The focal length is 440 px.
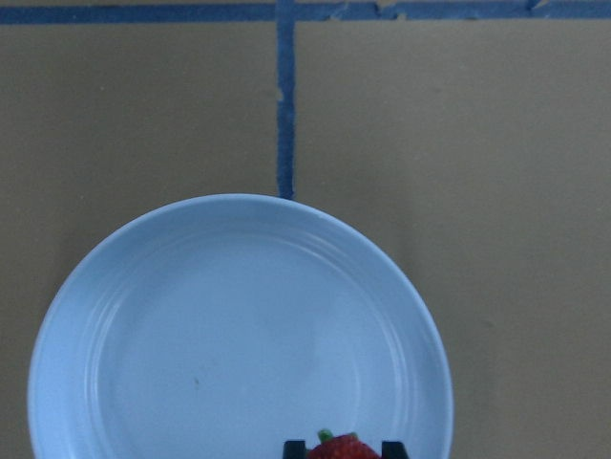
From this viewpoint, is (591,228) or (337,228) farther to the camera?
(591,228)

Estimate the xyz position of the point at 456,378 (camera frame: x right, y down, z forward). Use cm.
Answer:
(7.9, 7.9, 23.2)

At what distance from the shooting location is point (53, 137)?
23.7 cm

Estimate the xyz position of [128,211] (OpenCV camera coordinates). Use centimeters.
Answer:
(-9.5, -0.9, 23.6)

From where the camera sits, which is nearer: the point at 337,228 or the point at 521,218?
the point at 337,228

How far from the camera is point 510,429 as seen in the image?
0.23 metres

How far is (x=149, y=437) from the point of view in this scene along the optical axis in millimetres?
230

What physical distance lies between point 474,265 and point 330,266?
75 mm

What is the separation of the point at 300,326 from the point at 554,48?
196 mm

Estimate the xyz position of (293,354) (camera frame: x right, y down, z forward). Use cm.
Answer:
(-0.7, 6.6, 23.1)

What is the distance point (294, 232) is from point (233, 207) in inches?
1.29

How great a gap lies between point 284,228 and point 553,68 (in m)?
0.16

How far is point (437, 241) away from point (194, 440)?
0.17 meters

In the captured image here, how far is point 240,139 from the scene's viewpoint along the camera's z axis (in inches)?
9.22

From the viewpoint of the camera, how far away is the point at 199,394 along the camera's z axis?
23.2 cm

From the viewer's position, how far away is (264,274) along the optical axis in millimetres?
230

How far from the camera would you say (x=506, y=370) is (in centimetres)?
23.1

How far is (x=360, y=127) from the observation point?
23.2 centimetres

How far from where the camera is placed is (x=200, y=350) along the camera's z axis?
9.12 inches

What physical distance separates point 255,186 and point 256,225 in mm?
25
